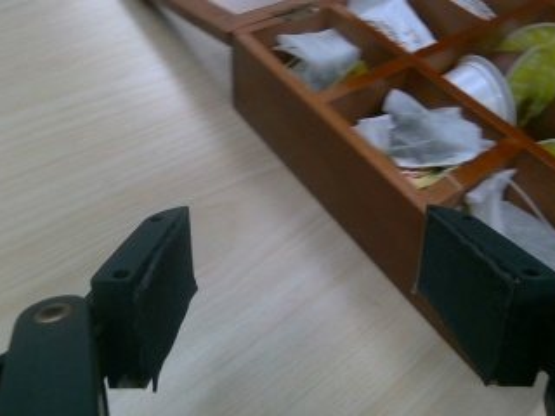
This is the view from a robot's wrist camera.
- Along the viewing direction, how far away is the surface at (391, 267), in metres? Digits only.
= 0.170
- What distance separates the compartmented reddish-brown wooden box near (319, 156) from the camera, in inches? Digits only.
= 6.9
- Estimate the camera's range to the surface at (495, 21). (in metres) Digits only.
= 0.216
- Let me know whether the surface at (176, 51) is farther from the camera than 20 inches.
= no
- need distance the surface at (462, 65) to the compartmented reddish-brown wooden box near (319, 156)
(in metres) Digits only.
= 0.099
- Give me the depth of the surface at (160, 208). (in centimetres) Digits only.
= 18.8
